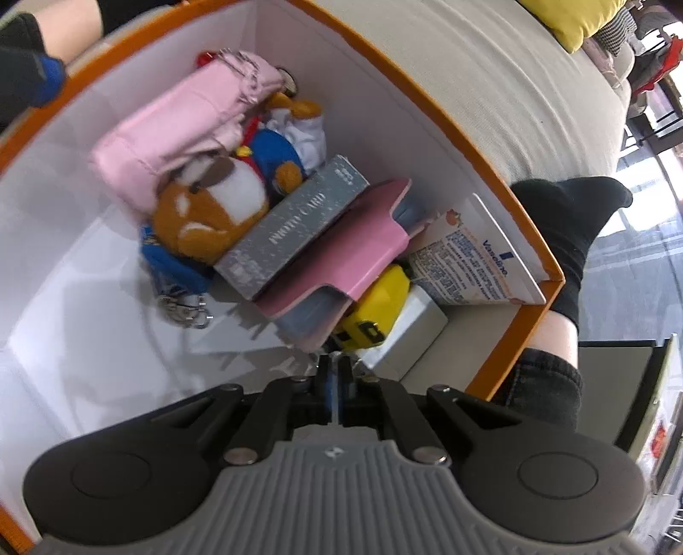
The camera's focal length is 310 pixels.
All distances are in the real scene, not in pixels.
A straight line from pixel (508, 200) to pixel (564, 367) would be 6 inches long.
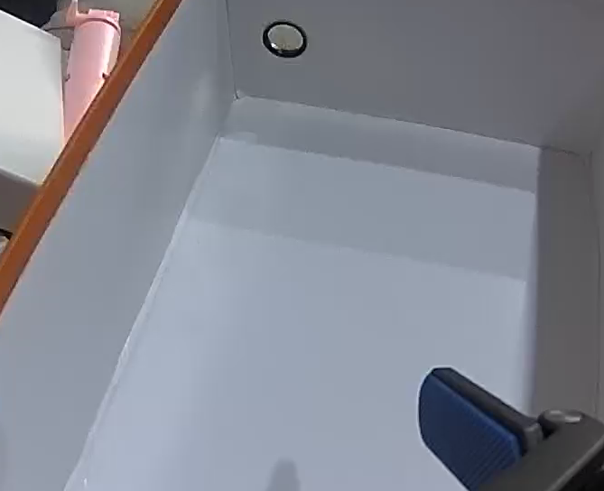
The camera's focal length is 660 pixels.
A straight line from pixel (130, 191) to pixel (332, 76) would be 6 inches long.
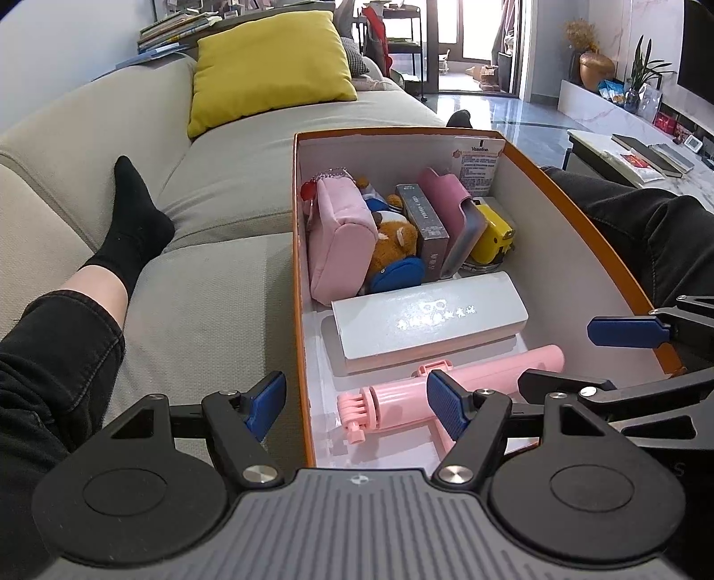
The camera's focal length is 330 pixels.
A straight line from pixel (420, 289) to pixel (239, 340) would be 6 inches long.
